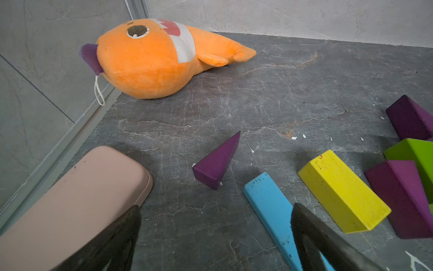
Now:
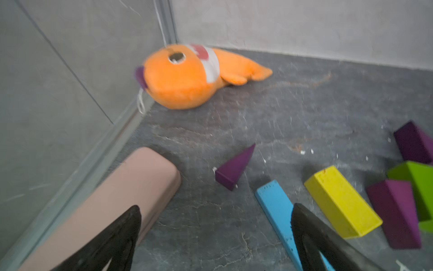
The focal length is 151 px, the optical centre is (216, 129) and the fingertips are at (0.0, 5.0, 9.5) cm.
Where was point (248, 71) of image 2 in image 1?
[229, 52]
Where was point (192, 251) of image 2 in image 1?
out of view
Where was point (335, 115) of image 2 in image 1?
[325, 96]
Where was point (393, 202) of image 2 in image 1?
[399, 185]
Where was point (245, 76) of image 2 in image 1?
[226, 57]
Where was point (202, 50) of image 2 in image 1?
[171, 25]
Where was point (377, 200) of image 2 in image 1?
[380, 185]
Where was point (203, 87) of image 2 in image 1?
[174, 67]
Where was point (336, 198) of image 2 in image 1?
[337, 186]
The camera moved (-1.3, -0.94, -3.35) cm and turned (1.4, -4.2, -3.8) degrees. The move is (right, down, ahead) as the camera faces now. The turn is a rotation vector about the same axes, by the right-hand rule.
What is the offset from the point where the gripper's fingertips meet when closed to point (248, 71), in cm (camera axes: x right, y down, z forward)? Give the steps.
Match in image 1: (229, 52)
Lens distortion: small
Without the rotation = (229, 52) rotated by (-1.4, 4.2, 3.8) degrees = (245, 57)
Parallax in y = 57 - 71 = -14 px
Pixels from centre = 57 - 129 = -72 px
Depth = (focal length * move down - pixels from centre * move ahead) / parallax = (151 * (-0.94) - (-72) * (-3.35)) / (-14) = (-141.94 - 241.2) / (-14) = -383.14 / (-14) = 27.4 cm
Right of the camera ~ 5.9 cm
Down from the camera ~ -9.8 cm
Offset = (right, down, depth) - fingertips = (5.9, -9.8, 27.4) - (0.0, 5.0, 9.5) = (5.9, -14.8, 17.9) cm
Between the fingers? no
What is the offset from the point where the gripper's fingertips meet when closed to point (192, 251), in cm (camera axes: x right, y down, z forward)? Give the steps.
Match in image 1: out of view, so can't triangulate
Depth by eye ~ 15.5 cm
Right of the camera ~ -2.5 cm
Down from the camera ~ 11.7 cm
Offset = (right, down, depth) - fingertips = (-2.5, 11.7, 15.5) - (0.0, 5.0, 9.5) = (-2.5, 6.7, 6.0) cm
Between the fingers? no
